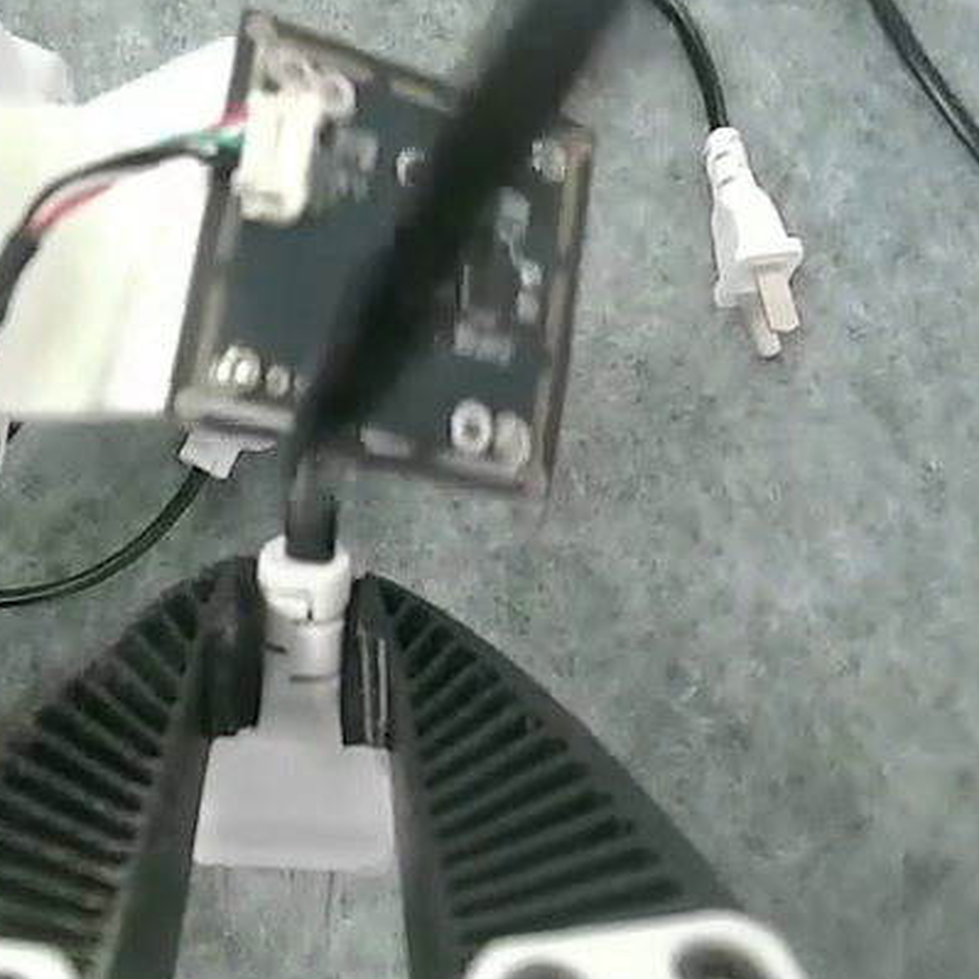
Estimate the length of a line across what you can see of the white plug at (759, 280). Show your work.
Real size ≈ 4.0 cm
Edges: (752, 173), (765, 356)
Size in the image = √((765 - 752)² + (356 - 173)²) = 183 px
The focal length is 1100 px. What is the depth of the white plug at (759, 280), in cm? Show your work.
Depth = focal length × real size / size in the image = 1100 × 4.0 / 183 = 24.0 cm
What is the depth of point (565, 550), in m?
0.23
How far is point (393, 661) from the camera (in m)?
0.11
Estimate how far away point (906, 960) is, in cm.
22.3
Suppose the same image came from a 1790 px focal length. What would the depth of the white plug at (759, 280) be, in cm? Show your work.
Depth = focal length × real size / size in the image = 1790 × 4.0 / 183 = 39.1 cm
